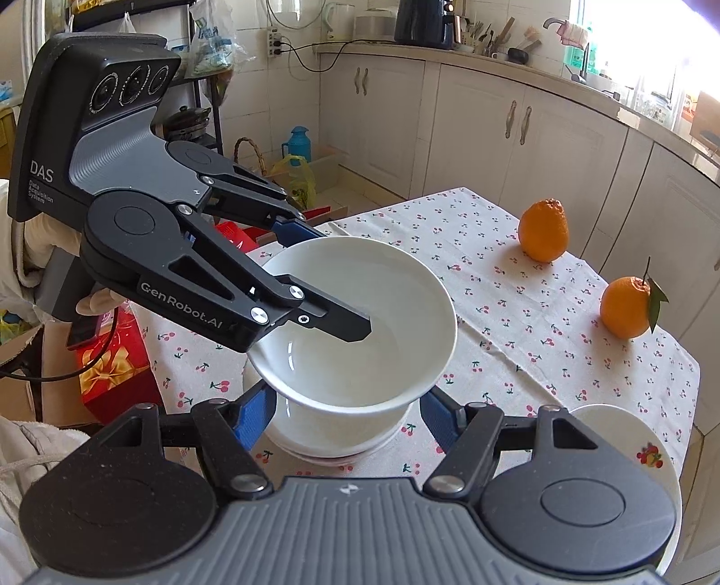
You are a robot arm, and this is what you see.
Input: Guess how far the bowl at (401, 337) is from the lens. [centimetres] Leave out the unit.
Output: 17.4
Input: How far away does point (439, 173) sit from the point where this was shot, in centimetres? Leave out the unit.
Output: 129.4
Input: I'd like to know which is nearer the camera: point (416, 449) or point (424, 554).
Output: point (424, 554)
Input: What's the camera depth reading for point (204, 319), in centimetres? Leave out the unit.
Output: 11.2
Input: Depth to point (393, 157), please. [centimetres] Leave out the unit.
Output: 147.3
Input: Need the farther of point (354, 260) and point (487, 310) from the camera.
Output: point (487, 310)
